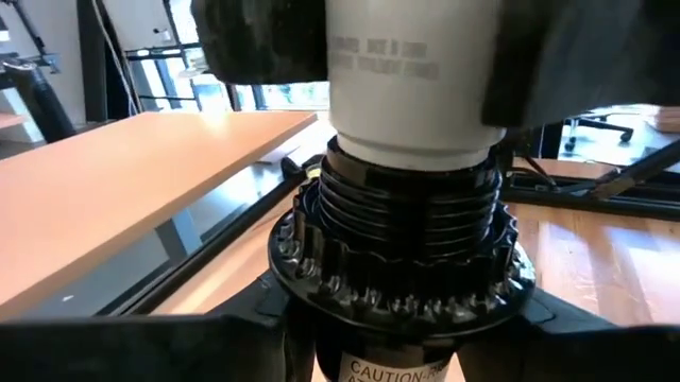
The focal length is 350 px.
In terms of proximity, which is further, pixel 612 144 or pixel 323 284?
pixel 612 144

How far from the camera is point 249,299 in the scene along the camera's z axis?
0.220ft

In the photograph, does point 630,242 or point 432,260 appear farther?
point 630,242

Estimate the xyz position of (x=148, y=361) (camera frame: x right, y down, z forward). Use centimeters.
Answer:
(-2.1, 1.8, 3.8)

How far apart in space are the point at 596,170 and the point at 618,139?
2.49m

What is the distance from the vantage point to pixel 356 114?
0.198 feet

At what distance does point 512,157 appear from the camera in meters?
0.57

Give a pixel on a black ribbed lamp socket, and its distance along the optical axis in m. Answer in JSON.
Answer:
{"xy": [404, 264], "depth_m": 0.061}

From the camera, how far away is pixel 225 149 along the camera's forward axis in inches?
30.86

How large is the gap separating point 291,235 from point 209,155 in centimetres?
74.6

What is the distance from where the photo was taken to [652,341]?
0.03 metres

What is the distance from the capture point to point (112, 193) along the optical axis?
0.64 metres

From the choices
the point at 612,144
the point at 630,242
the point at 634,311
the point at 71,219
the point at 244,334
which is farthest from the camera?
the point at 612,144

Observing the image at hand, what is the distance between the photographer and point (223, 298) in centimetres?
45.6

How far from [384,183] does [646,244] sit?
0.55m

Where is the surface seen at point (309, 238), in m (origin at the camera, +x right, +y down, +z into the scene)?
(-0.007, 0.009, 0.071)

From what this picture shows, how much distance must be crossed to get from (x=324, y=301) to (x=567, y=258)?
48.3 centimetres

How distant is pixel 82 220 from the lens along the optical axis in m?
0.56
